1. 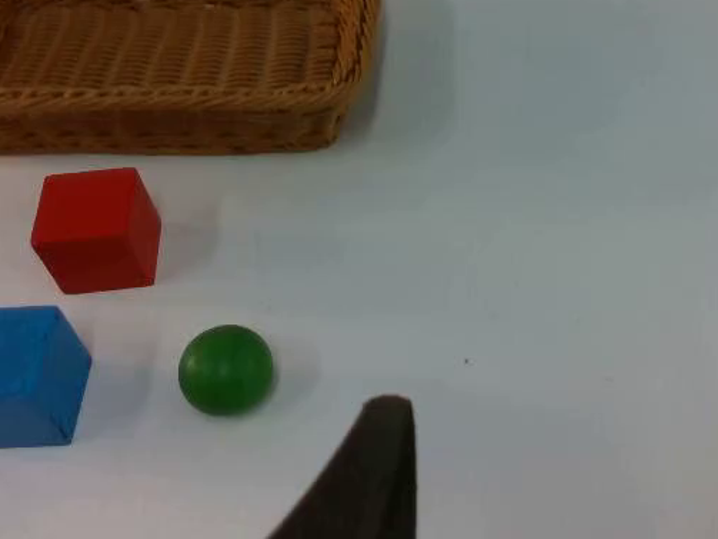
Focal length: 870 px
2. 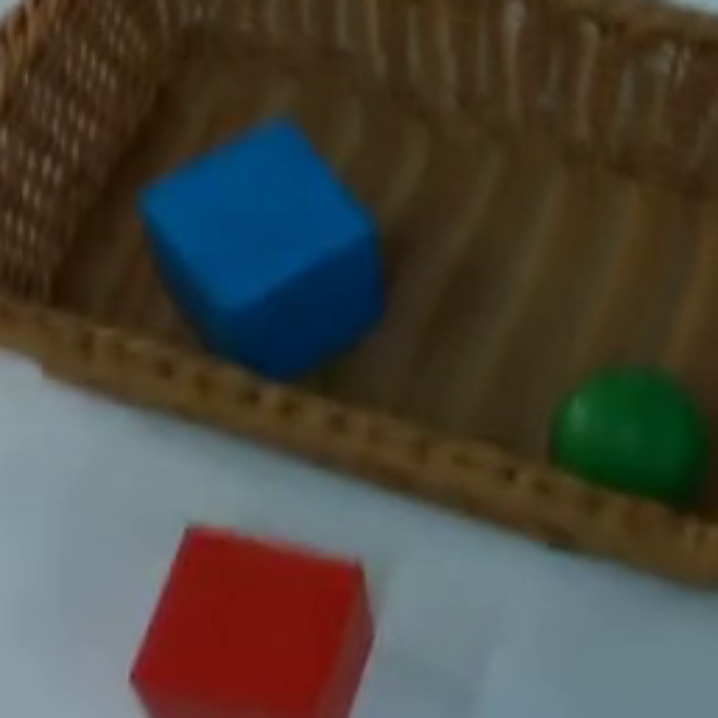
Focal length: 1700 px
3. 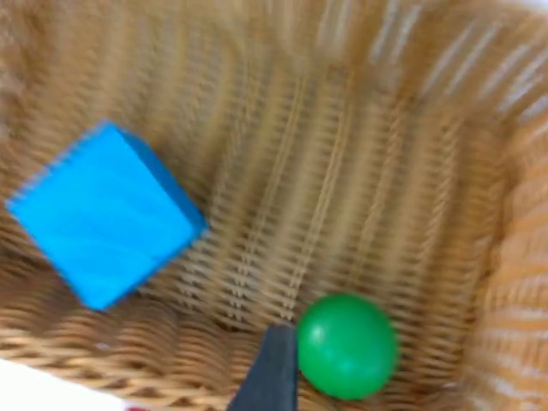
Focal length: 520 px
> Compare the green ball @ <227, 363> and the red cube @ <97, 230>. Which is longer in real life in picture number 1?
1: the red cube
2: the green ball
1
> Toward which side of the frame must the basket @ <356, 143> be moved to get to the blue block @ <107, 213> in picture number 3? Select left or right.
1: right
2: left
2
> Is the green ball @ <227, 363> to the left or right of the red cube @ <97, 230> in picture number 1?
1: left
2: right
2
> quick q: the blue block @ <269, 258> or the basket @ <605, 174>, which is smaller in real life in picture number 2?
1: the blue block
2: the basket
1
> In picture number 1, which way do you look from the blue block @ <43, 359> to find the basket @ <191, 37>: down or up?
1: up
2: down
1
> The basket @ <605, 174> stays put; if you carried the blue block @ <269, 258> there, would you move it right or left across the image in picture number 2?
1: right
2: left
1
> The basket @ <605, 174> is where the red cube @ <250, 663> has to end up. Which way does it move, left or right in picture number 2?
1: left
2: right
2
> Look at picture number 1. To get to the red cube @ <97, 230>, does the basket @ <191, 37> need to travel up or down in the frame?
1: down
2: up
1
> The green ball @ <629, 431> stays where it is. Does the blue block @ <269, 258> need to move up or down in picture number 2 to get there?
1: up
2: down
2
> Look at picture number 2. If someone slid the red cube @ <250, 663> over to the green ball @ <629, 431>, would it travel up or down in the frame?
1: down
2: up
2
